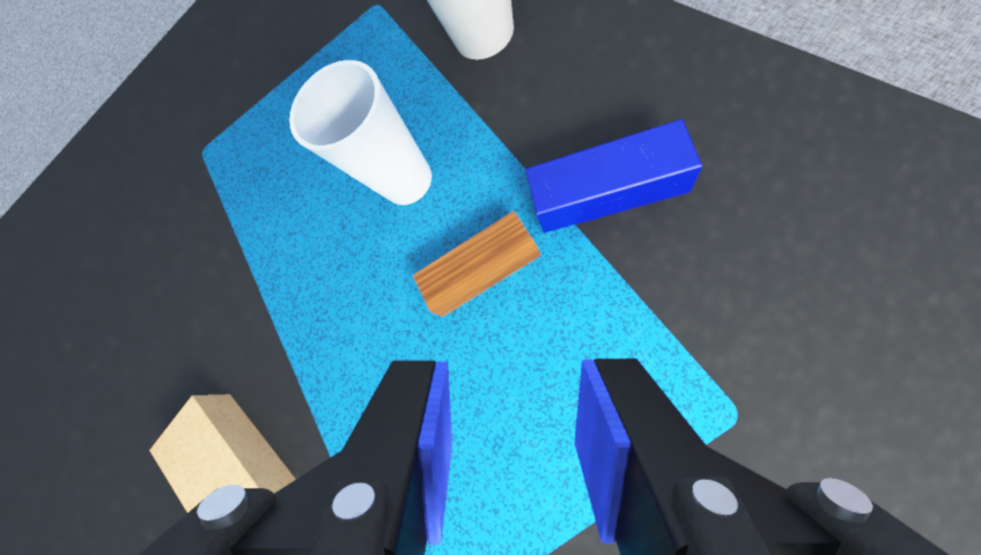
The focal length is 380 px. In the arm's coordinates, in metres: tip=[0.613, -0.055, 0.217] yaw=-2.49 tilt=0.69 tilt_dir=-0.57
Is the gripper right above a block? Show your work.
Block: at (477, 265)
Where the gripper would land, going straight down: (574, 388)
Gap right in the picture ≈ -0.062 m
Gap up in the picture ≈ 0.087 m
Picture right, in the arm's axes = (cos(yaw), sin(yaw)) = (cos(-2.49), sin(-2.49)) = (-0.795, -0.606)
Picture up, in the arm's axes = (-sin(yaw), cos(yaw)) = (0.606, -0.795)
Move = gap right * picture right + gap up * picture up = -0.062 * (-0.795, -0.606) + 0.087 * (0.606, -0.795) = (0.102, -0.032) m
Target = tip + move = (0.613, -0.055) + (0.102, -0.032) = (0.715, -0.087) m
Distance to move = sqrt(0.102^2 + (-0.032)^2) = 0.107 m
Lined up (within 0.02 m)? 0.107 >= 0.02, so no
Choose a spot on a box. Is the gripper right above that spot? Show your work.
Box: at (216, 451)
Where the gripper would land, going straight down: (574, 388)
Gap right in the picture ≈ -0.261 m
Gap up in the picture ≈ -0.042 m
Picture right, in the arm's axes = (cos(yaw), sin(yaw)) = (cos(-2.49), sin(-2.49)) = (-0.795, -0.606)
Picture up, in the arm's axes = (-sin(yaw), cos(yaw)) = (0.606, -0.795)
Move = gap right * picture right + gap up * picture up = -0.261 * (-0.795, -0.606) + (-0.042) * (0.606, -0.795) = (0.182, 0.192) m
Target = tip + move = (0.613, -0.055) + (0.182, 0.192) = (0.795, 0.137) m
Distance to move = sqrt(0.182^2 + 0.192^2) = 0.265 m
Lined up (within 0.02 m)? 0.265 >= 0.02, so no
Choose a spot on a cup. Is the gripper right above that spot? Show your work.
Cup: at (373, 143)
Where the gripper would land, going straight down: (574, 388)
Gap right in the picture ≈ -0.114 m
Gap up in the picture ≈ 0.156 m
Picture right, in the arm's axes = (cos(yaw), sin(yaw)) = (cos(-2.49), sin(-2.49)) = (-0.795, -0.606)
Picture up, in the arm's axes = (-sin(yaw), cos(yaw)) = (0.606, -0.795)
Move = gap right * picture right + gap up * picture up = -0.114 * (-0.795, -0.606) + 0.156 * (0.606, -0.795) = (0.185, -0.055) m
Target = tip + move = (0.613, -0.055) + (0.185, -0.055) = (0.798, -0.110) m
Distance to move = sqrt(0.185^2 + (-0.055)^2) = 0.193 m
Lined up (within 0.02 m)? 0.193 >= 0.02, so no
